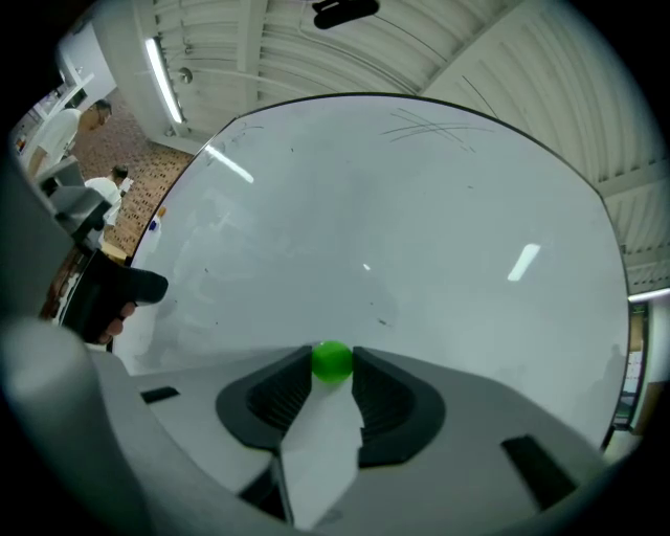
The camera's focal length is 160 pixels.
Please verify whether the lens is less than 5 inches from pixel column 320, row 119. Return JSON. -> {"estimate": false}
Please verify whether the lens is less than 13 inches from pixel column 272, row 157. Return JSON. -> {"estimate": true}
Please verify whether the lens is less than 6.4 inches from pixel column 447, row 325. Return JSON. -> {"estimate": true}
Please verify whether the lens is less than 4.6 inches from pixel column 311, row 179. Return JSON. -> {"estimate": false}
